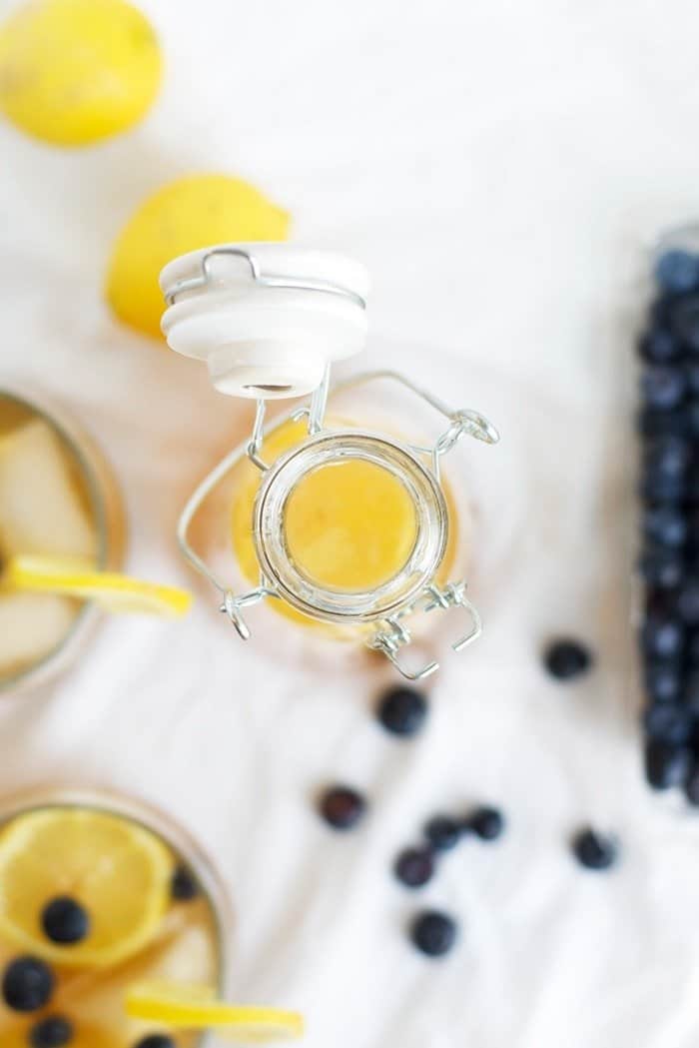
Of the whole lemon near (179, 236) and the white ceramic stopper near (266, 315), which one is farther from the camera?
The whole lemon.
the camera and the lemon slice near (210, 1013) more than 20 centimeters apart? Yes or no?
Yes.
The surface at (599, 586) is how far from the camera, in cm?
53.3 centimeters.
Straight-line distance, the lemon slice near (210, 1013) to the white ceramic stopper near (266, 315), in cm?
22.0 centimeters.
